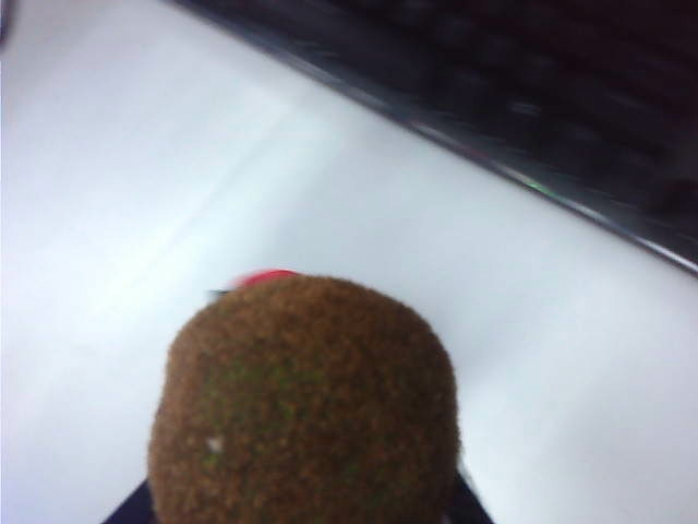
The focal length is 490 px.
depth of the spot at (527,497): 0.21 metres
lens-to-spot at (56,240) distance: 0.25 metres
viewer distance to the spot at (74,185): 0.25 metres
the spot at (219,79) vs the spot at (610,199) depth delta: 0.06 metres
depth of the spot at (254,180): 0.25 metres
